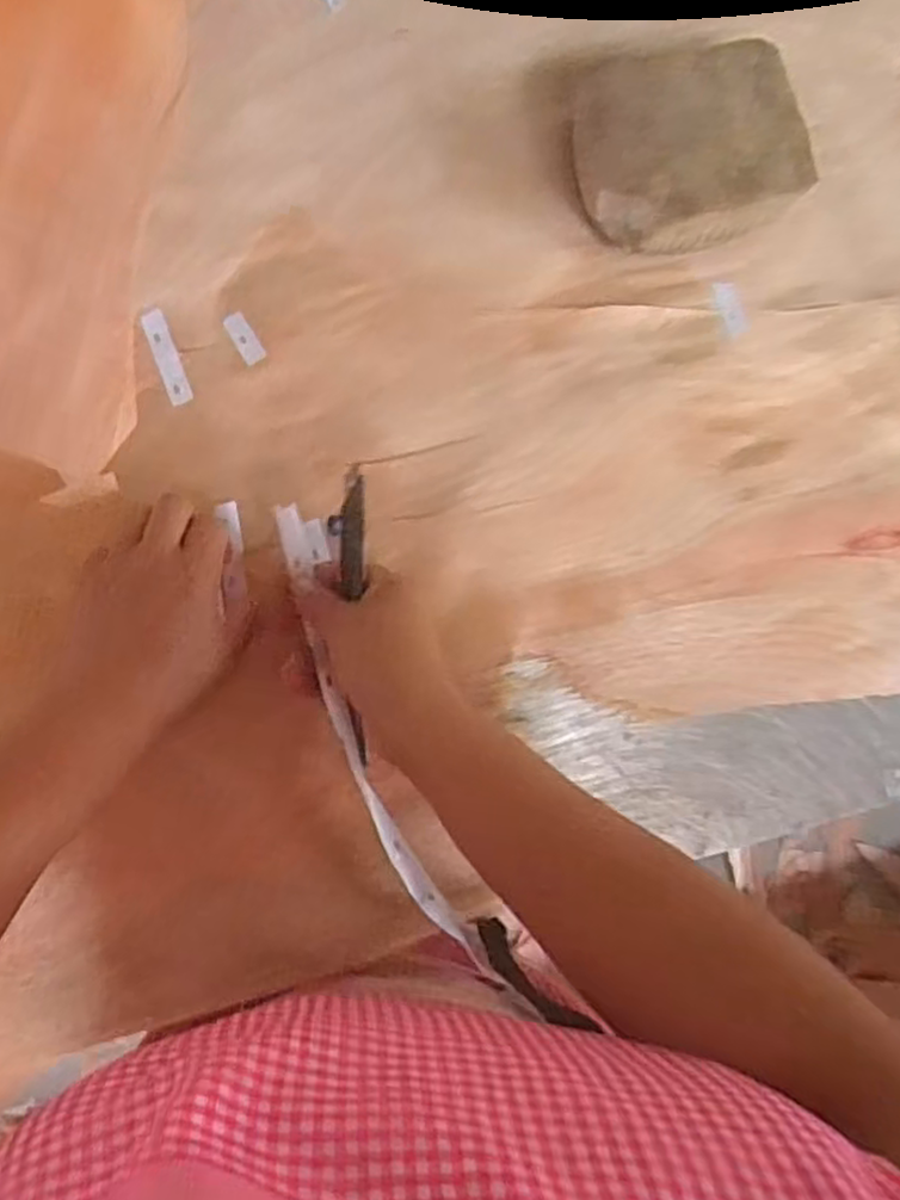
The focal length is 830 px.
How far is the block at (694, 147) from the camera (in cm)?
49.5
